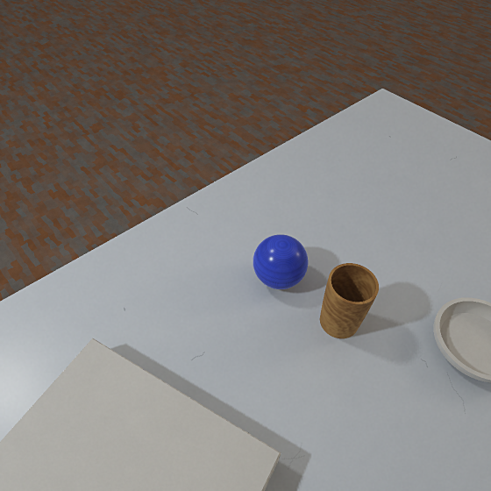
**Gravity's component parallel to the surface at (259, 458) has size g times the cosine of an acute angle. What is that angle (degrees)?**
90 deg

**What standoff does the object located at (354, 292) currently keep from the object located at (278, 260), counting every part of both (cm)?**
2.4 centimeters

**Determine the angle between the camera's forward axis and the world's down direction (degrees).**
40 deg

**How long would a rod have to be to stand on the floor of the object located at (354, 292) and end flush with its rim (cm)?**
5.2 centimeters

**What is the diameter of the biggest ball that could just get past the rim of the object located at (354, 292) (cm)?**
3.1 centimeters

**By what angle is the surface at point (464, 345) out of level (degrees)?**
0 deg

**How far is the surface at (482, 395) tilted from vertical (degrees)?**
90 deg

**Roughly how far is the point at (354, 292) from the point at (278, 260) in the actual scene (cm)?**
6.5 centimeters

